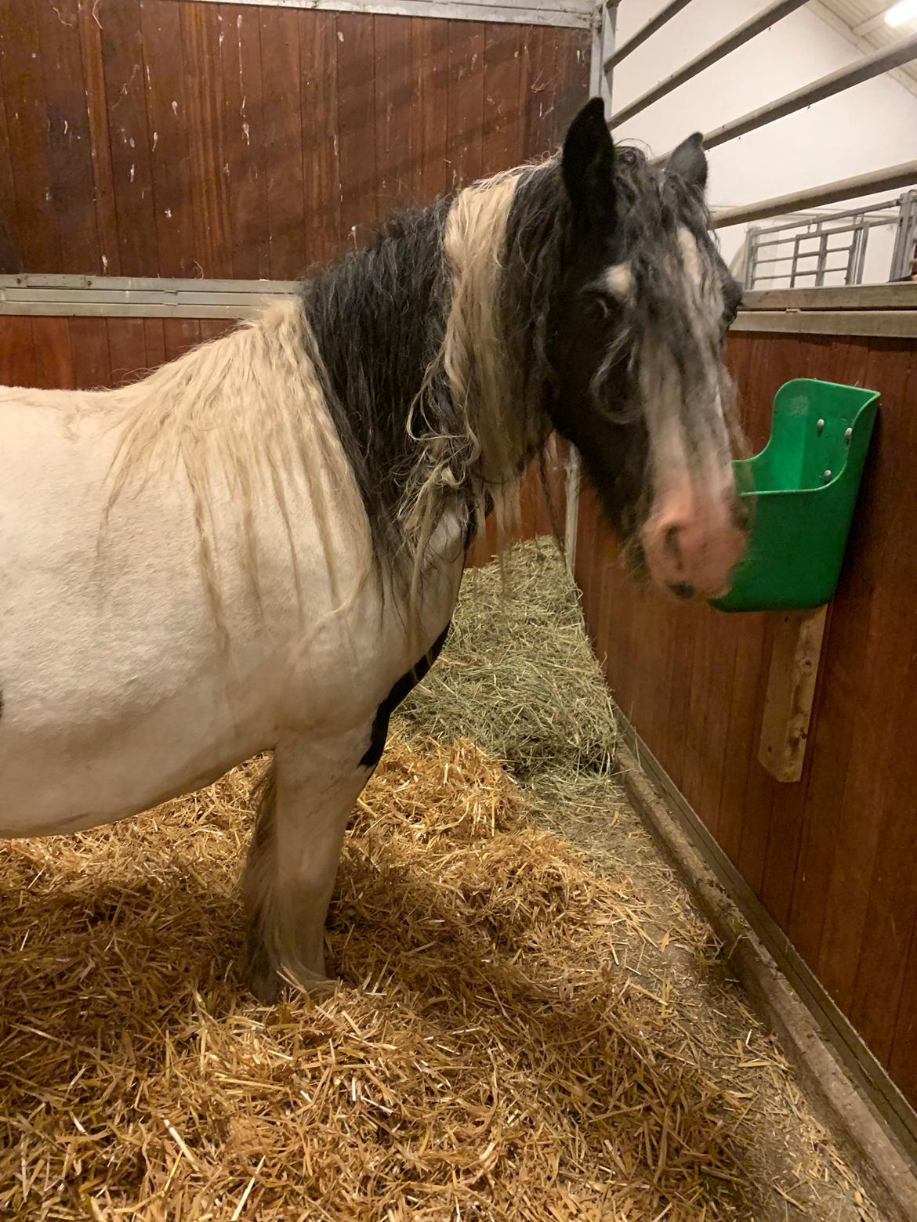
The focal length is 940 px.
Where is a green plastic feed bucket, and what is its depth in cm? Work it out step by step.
Location: (801, 497)
Edges: (770, 610), (833, 383)
Size in pixels = sqrt((833 - 770)^2 + (610 - 383)^2) = 236 px
Real size: about 32.0 cm
Depth = focal length * real size / size in pixels = 940 * 32.0 / 236 = 127.5 cm
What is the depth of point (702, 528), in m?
0.988
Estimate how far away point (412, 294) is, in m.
1.088
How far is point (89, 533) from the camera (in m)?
0.987
